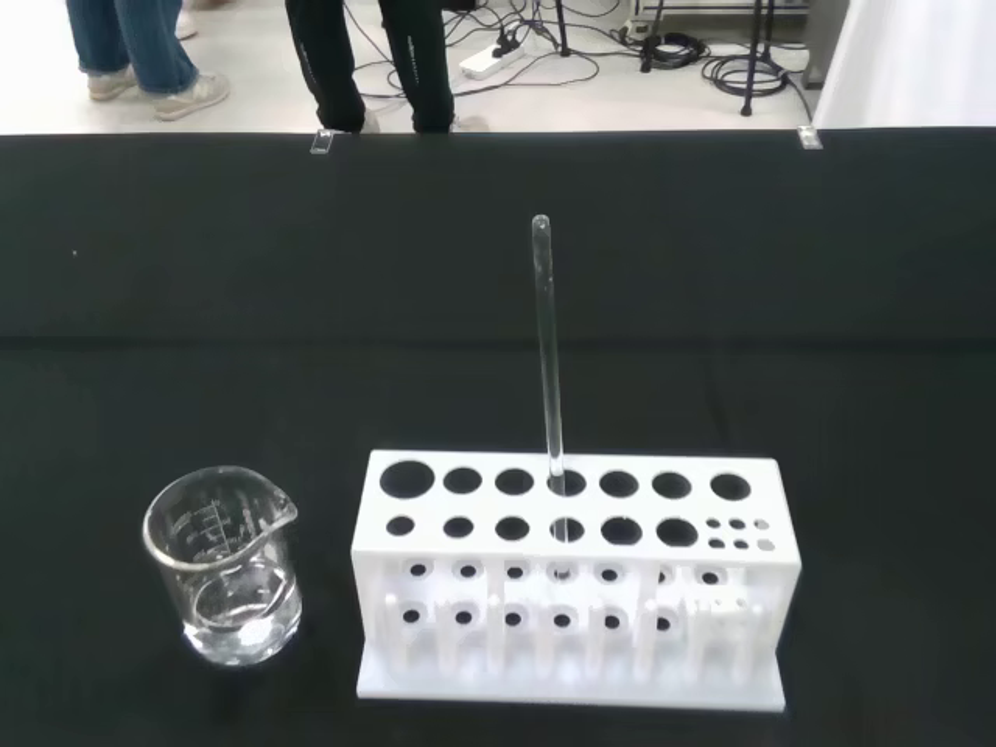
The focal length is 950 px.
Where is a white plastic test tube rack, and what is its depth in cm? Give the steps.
Pixel: (679, 553)
Edges: (354, 571), (795, 586)
Apparent size = sqrt((795 - 354)^2 + (586 - 571)^2) = 441 px
Real size ≈ 22.5 cm
Depth = focal length * real size / apparent size = 950 * 22.5 / 441 = 48.5 cm
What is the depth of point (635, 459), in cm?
52.9
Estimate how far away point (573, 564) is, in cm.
48.8
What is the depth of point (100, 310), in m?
0.781
